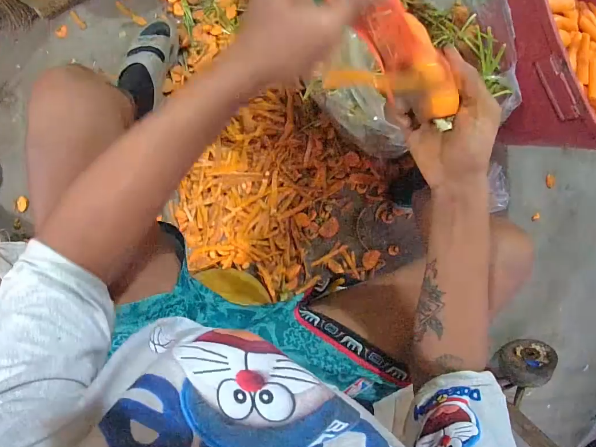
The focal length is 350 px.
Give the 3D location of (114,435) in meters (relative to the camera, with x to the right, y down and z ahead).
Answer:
(-0.107, 0.125, 0.158)

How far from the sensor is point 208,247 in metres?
0.822

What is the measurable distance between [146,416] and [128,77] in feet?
2.276

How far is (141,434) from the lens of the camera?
173 millimetres

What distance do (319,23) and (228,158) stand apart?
0.584 meters

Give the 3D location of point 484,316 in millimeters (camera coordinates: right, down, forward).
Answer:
(196, 96, 323)

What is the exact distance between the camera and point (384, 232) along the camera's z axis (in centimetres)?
89.9

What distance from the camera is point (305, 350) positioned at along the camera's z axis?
43.9 centimetres

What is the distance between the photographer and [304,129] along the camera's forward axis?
0.796m

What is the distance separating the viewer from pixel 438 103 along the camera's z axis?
9.82 inches

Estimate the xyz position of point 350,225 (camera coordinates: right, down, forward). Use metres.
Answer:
(0.132, 0.005, 0.887)

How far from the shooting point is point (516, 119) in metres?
0.879

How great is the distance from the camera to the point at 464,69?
9.50 inches

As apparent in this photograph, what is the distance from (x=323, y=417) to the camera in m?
0.251

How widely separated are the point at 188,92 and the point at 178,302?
0.270 m

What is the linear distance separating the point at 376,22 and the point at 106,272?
0.954ft

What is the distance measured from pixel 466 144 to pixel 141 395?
306 mm
